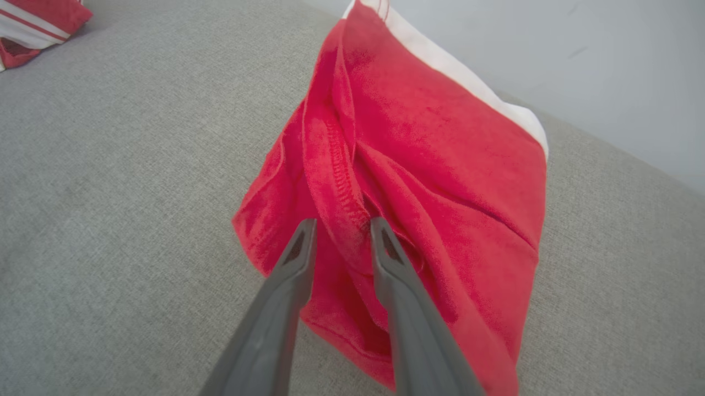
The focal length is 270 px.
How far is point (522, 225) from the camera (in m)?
0.145
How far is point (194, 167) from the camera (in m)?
0.182
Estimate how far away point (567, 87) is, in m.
0.339
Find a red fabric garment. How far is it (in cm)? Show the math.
Pixel: (397, 149)
Opposite edges: (288, 123), (528, 302)
Size in pixels = sqrt((528 - 288)^2 + (302 - 123)^2) = 299 px
Real size: about 15.6 cm
Depth = focal length * real size / size in pixels = 270 * 15.6 / 299 = 14.1 cm
